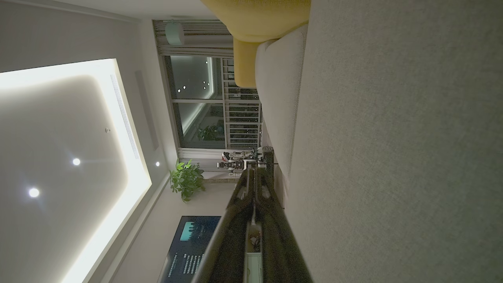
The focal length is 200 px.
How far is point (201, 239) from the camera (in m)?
2.804
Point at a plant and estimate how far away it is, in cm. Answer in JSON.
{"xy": [186, 177], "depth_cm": 381.4}
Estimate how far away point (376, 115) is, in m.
0.164
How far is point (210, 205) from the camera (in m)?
3.453
